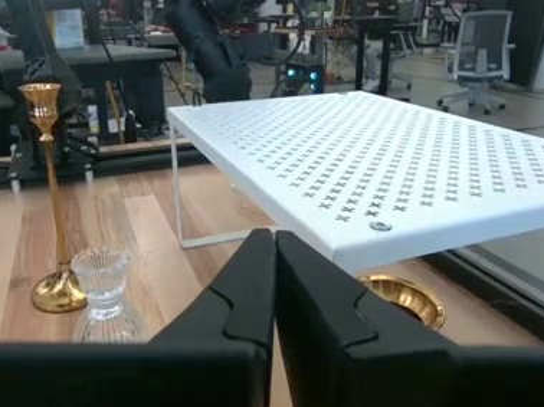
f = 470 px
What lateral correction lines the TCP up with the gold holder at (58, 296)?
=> 6.4 inches to the left
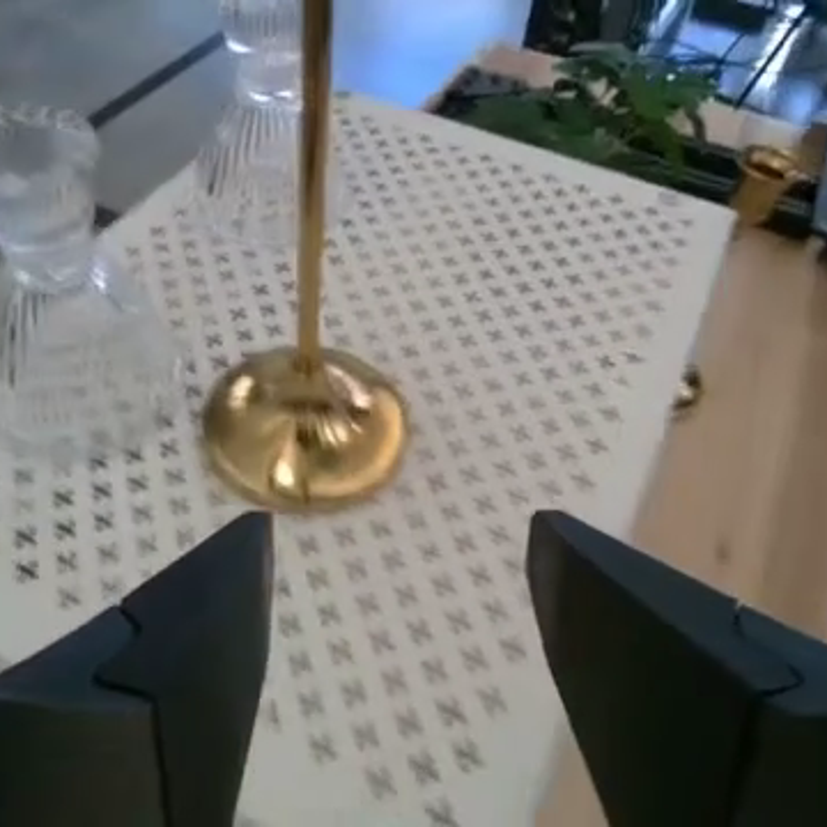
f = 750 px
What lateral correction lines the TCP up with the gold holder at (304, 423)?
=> 0.8 inches to the left
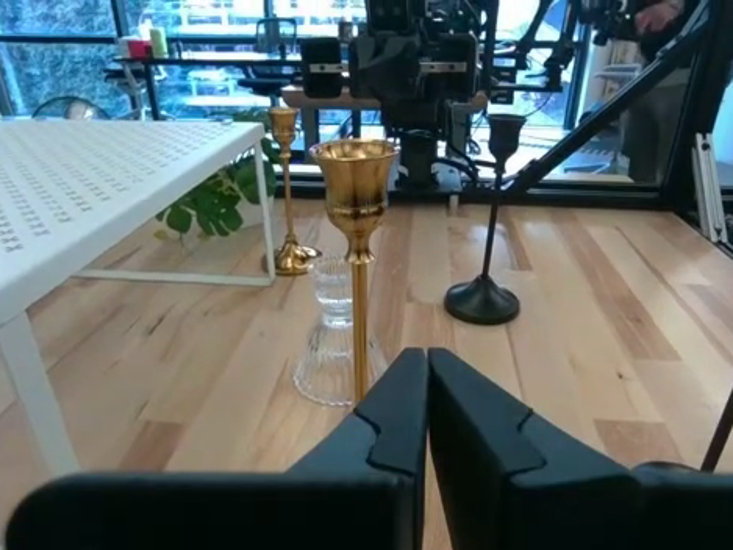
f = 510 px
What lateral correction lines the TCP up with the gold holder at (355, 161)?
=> 0.8 inches to the left
